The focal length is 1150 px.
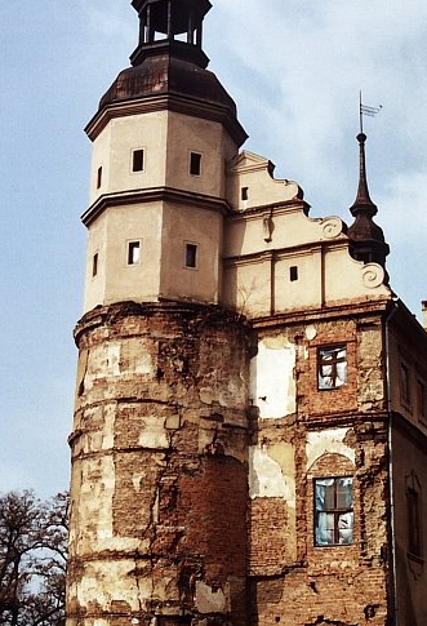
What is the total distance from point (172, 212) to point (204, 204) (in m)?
1.03

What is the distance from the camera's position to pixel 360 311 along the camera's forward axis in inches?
1104

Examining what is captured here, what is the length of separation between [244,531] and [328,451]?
2828 millimetres

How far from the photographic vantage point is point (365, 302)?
2815cm

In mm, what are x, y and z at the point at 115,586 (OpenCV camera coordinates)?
(-2252, 6287, 26688)

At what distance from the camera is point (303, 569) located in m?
26.9

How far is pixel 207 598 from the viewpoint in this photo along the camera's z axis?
1058 inches

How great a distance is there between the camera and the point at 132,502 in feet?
89.0

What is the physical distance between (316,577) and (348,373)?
4876 millimetres

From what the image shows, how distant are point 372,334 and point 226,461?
15.4 feet

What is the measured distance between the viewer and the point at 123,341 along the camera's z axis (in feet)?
93.8

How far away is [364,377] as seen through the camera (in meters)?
27.6

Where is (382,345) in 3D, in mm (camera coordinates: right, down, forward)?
(4066, 776, 27699)

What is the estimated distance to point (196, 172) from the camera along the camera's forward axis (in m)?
30.6

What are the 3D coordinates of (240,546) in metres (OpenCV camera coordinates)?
(0.65, 5.60, 27.73)

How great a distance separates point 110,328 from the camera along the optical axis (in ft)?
94.9

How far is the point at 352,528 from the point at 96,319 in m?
8.30

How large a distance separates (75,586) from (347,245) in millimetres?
10708
